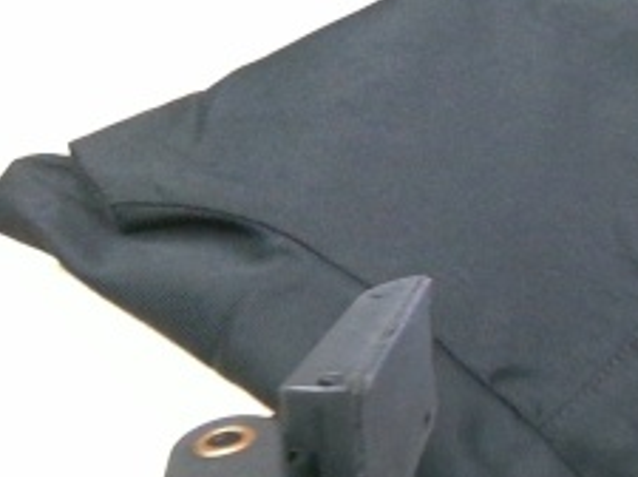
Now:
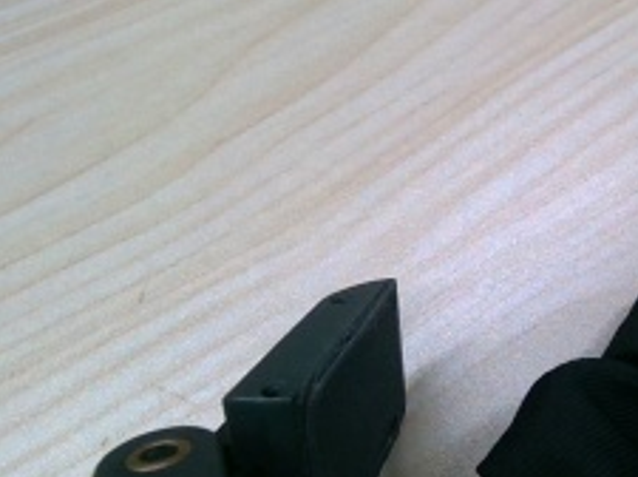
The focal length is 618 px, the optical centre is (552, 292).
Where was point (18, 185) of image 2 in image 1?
out of view
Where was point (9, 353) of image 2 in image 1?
out of view
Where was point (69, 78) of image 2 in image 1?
out of view
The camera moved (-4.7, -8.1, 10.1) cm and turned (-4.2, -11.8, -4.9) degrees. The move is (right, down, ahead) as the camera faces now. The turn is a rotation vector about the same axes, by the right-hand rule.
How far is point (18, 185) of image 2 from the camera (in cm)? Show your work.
Match in image 1: out of view, so can't triangulate
Depth ≈ 12.7 cm
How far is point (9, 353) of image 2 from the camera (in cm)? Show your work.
Match in image 1: out of view, so can't triangulate
Depth ≈ 10.9 cm
